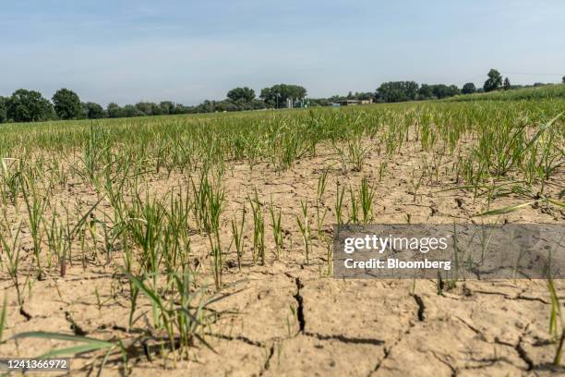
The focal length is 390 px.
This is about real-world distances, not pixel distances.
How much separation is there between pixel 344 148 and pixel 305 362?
2922mm

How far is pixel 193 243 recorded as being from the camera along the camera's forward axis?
180 centimetres

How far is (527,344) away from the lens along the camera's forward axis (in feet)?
3.39

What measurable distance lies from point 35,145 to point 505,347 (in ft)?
18.8

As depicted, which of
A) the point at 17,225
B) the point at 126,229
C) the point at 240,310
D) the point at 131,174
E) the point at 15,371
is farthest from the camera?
the point at 131,174

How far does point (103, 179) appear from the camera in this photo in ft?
9.61

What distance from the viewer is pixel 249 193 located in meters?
2.54

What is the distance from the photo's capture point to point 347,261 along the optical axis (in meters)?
1.59

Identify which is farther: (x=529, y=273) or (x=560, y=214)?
(x=560, y=214)

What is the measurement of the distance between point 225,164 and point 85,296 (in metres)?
2.19

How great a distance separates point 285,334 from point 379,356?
27cm

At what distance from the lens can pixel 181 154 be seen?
3.23 metres

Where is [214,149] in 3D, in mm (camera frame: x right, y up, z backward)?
(-616, 356, -3535)

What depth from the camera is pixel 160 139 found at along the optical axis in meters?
4.37

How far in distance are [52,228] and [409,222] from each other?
61.1 inches

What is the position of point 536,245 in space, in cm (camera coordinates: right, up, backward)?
(105, -23, -161)

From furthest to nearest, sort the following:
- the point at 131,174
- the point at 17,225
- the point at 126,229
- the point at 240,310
the point at 131,174 → the point at 17,225 → the point at 126,229 → the point at 240,310

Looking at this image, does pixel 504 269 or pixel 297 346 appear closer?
pixel 297 346

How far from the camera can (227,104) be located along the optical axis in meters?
68.4

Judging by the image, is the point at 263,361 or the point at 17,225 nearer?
the point at 263,361

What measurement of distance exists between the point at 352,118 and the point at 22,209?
12.1 feet

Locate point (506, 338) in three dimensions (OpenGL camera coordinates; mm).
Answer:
(613, -411, -1065)

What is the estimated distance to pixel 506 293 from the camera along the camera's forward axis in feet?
4.26
